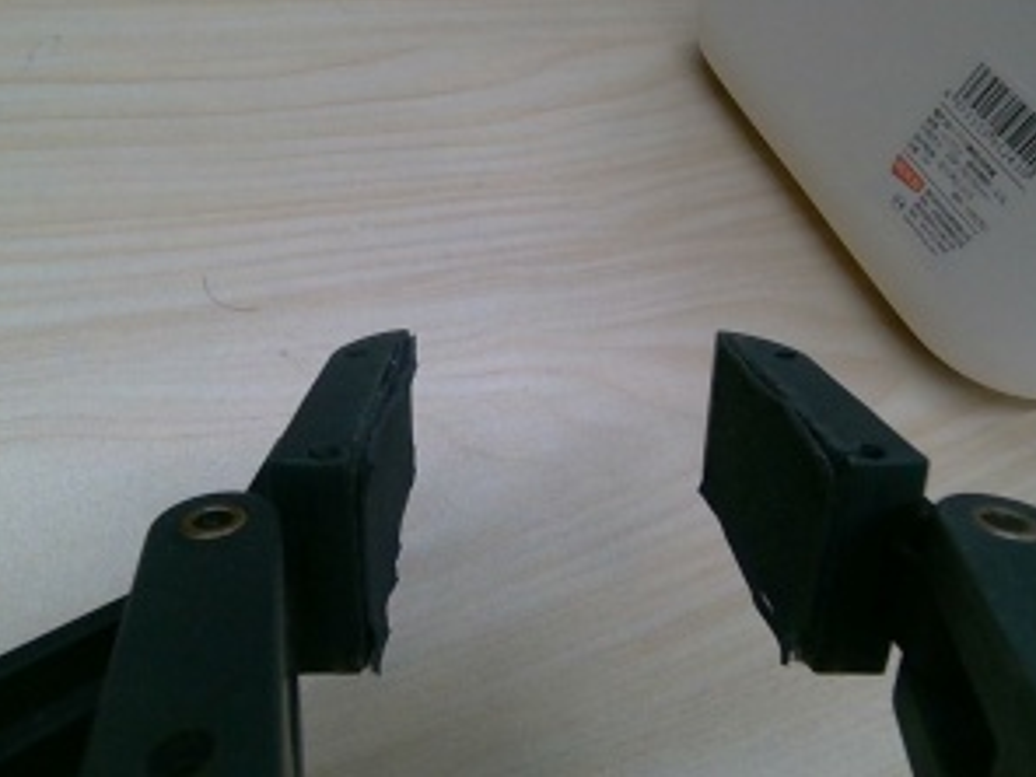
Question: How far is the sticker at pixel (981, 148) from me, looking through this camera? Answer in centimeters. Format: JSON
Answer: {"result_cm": 15.3}

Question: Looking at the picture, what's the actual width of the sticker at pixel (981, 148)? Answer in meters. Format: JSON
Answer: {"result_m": 0.034}

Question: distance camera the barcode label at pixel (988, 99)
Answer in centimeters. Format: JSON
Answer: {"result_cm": 14.9}

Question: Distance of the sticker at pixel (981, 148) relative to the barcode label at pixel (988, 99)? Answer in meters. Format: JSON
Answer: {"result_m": 0.010}

